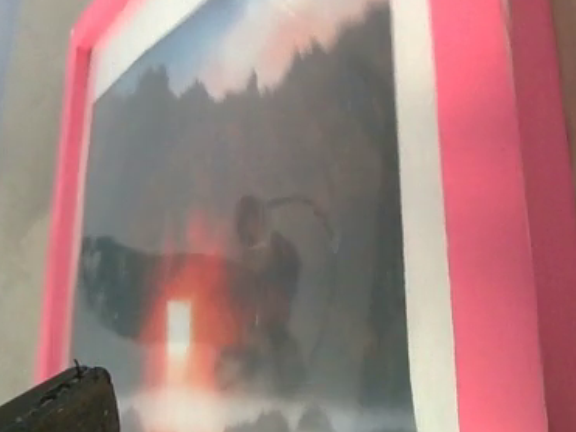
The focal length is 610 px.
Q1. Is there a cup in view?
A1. No, there isn't.

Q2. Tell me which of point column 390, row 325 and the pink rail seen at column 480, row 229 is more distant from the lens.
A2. Point column 390, row 325

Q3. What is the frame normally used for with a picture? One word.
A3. Displaying

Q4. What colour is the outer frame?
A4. The outer frame is pink.

